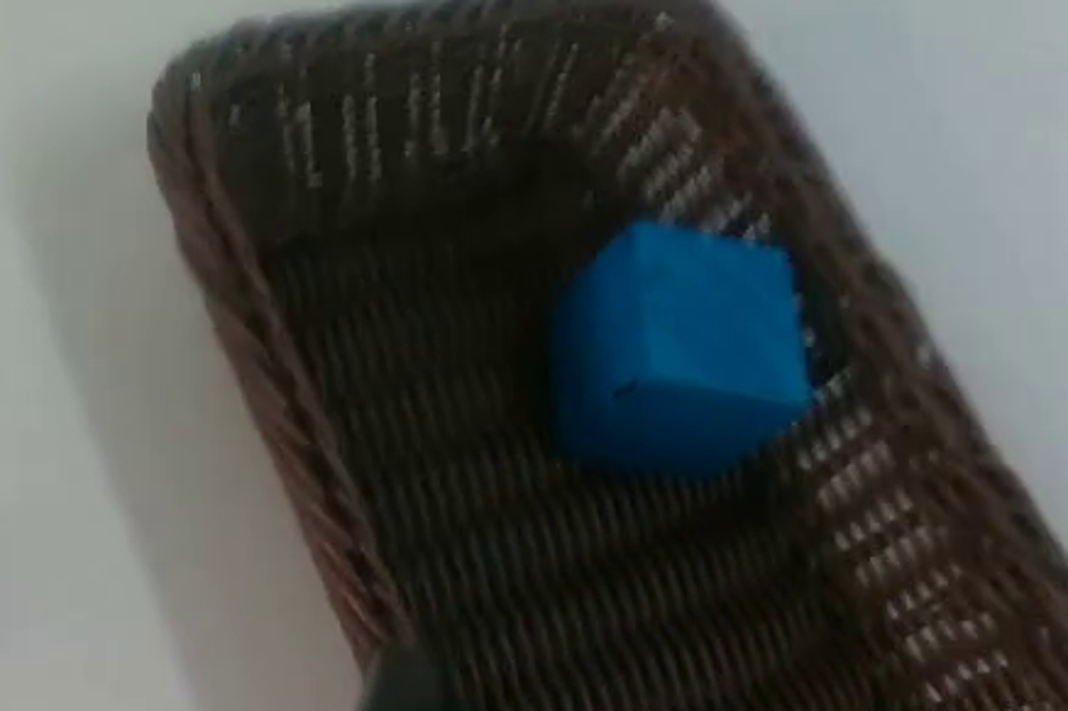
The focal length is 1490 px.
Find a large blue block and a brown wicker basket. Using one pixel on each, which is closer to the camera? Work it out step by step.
Large blue block: at (678, 345), depth ≈ 39.5 cm
Brown wicker basket: at (277, 357), depth ≈ 35.6 cm
Comparison: 35.6 < 39.5
Closer to the camera: brown wicker basket
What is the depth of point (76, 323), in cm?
42.8
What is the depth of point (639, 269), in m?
0.403
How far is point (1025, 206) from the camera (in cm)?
55.3
